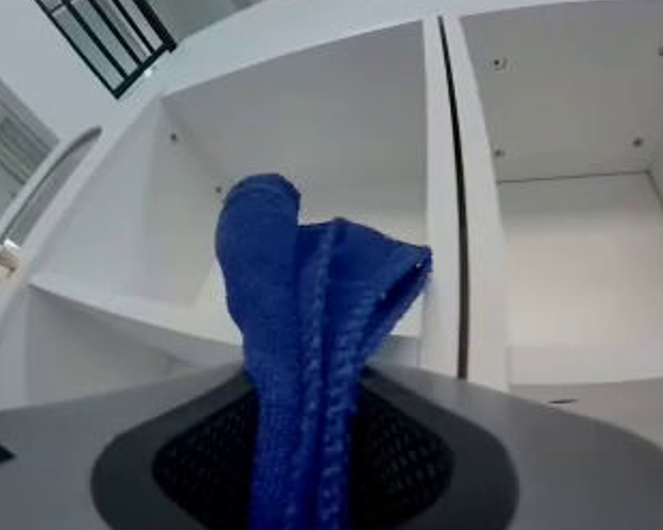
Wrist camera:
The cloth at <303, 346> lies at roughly 0.085 metres from the camera.
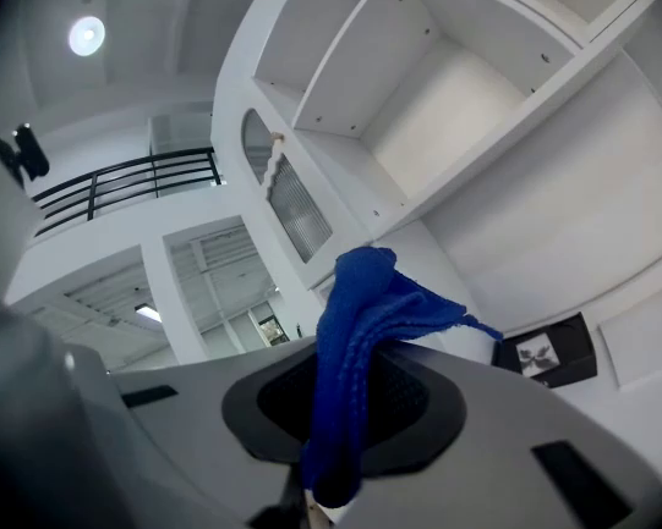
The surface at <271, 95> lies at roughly 0.404 metres from the camera.
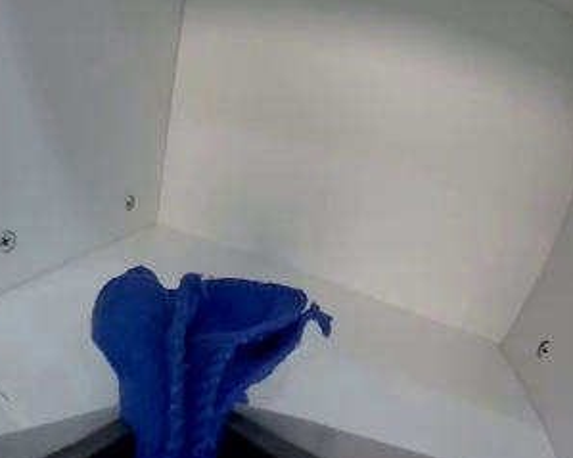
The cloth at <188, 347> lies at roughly 0.087 metres from the camera.
